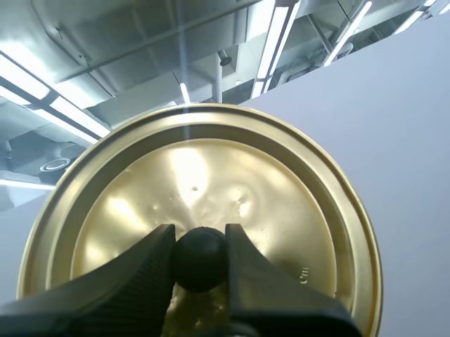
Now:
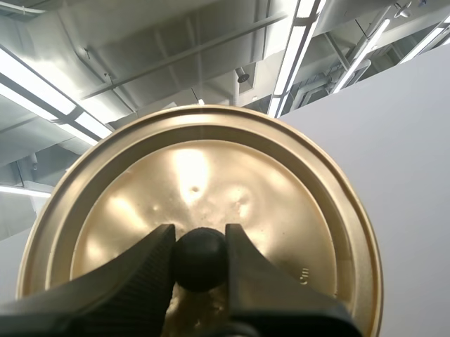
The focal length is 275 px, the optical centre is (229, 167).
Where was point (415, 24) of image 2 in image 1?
[395, 7]
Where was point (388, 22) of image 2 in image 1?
[370, 4]
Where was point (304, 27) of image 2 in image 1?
[286, 8]
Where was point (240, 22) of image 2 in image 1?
[220, 2]
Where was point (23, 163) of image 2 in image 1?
out of view
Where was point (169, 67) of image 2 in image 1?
[148, 48]
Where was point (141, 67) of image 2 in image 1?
[119, 49]
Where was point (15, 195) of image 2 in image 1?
out of view
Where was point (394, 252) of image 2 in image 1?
hidden
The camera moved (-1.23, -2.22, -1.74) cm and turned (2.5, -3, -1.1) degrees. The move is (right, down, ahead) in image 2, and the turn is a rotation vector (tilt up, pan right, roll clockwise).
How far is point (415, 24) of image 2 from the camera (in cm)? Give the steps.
Match in image 1: (395, 7)
Lens distortion: small
Corrected for the turn = (395, 7) rotated by (-2.5, 3, 1.1) degrees = (414, 21)
Shift in y = 21 - 24 = -3 px, too small to triangulate
Depth ~ 235.5 cm
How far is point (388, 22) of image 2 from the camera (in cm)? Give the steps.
Match in image 1: (370, 4)
Lens distortion: small
Corrected for the turn = (370, 4) rotated by (-2.5, 3, 1.1) degrees = (388, 18)
Shift in y = 18 - 22 = -4 px, too small to triangulate
Depth ~ 213.1 cm
